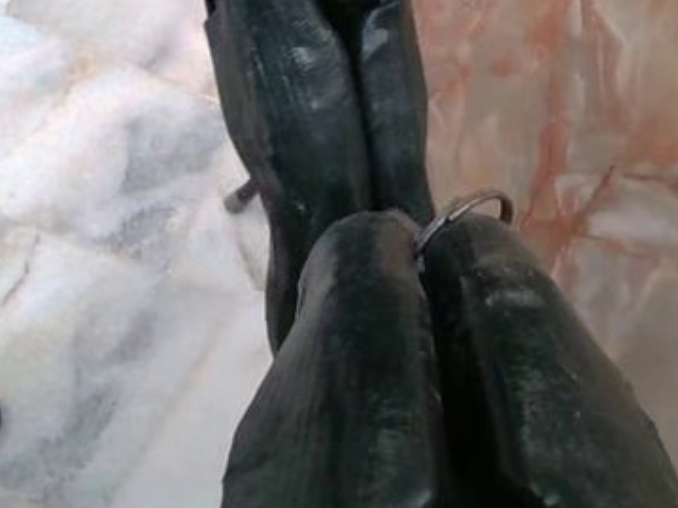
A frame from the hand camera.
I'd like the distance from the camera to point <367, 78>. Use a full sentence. Seen from the camera, point <367, 78> lies at a depth of 0.129m.
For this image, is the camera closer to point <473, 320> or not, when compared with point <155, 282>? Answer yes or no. yes
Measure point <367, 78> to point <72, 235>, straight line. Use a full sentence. Measured in 3D, the distance from point <367, 78> to point <72, 235> is 0.861m.
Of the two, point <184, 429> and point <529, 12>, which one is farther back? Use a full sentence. Measured from the camera, the farther of point <184, 429> and point <529, 12> is point <184, 429>.
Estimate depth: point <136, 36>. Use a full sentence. From the lens, point <136, 36> is about 1.070m away.
